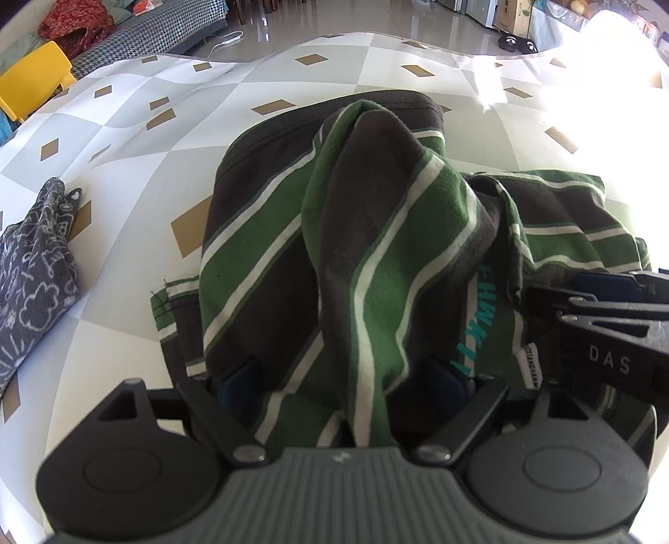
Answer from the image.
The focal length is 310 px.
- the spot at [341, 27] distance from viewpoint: 1.35 metres
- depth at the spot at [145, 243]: 0.21 metres
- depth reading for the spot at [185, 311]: 0.18 metres
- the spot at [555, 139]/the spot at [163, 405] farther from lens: the spot at [555, 139]
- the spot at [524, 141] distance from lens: 0.26 metres
